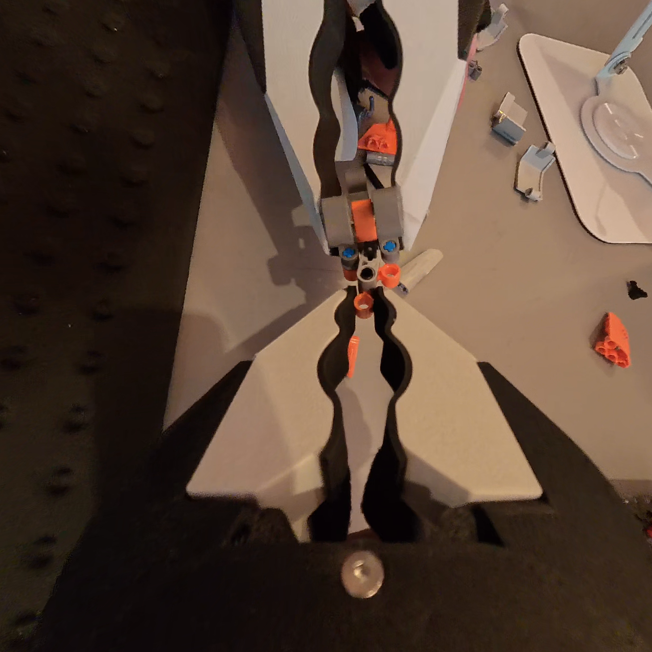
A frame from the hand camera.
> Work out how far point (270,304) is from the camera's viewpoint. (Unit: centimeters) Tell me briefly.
Around 19.7 centimetres.
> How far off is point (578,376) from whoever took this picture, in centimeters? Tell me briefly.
Depth: 23.1 centimetres.
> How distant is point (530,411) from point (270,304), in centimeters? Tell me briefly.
roughly 14.6 centimetres
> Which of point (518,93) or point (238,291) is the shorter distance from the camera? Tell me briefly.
It's point (238,291).
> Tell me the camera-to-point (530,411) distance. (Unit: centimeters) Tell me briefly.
Looks like 7.5 centimetres.
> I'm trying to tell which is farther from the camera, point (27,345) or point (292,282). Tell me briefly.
I'd go with point (292,282).
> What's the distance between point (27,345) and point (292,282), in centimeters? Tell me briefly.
approx 11.2 centimetres
